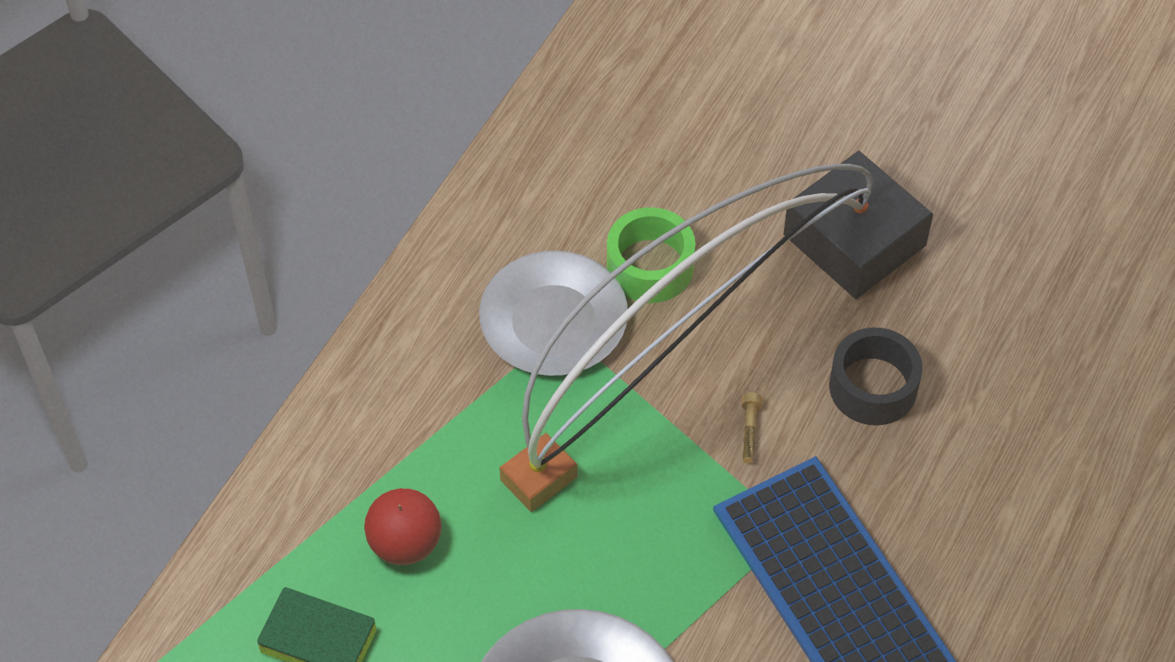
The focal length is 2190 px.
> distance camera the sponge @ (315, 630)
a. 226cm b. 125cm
a
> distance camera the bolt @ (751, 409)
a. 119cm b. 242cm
b
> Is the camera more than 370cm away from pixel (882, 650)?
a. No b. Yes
a
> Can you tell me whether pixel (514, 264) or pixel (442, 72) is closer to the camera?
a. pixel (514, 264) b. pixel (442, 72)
a
